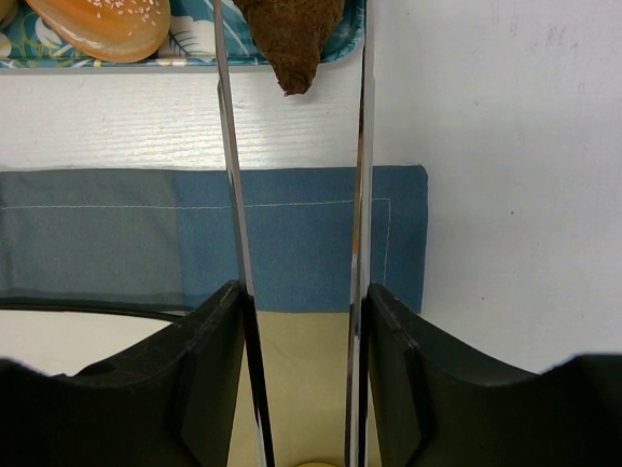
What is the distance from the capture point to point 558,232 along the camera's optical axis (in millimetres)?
237

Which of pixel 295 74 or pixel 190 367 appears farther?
pixel 295 74

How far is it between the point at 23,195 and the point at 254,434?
19.3cm

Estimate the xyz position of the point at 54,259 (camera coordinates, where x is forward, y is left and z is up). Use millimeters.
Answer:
(240, 148, -15)

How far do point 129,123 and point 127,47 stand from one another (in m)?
0.047

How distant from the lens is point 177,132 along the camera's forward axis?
231 mm

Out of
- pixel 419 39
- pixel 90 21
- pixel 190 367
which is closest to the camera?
pixel 190 367

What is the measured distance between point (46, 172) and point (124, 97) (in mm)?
61

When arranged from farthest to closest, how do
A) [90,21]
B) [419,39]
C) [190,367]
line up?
[419,39] → [90,21] → [190,367]

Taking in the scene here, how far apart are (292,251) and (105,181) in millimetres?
112

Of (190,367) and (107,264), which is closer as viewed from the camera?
(190,367)

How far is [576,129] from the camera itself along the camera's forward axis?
8.98 inches

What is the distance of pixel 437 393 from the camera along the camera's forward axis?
62 millimetres

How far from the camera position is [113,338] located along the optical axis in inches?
9.38

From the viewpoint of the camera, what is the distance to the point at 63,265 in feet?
0.788

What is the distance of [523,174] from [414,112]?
0.069 m

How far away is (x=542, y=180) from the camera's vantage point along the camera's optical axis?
0.764 feet

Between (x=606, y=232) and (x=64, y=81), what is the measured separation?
31.1 centimetres

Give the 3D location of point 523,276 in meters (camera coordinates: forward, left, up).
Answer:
(0.242, -0.120, -0.024)

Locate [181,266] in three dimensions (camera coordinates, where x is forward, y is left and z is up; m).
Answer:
(0.240, 0.073, -0.019)

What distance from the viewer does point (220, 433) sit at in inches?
4.20

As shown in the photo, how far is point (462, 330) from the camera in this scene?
0.247 meters

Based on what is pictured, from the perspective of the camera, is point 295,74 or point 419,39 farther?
point 419,39
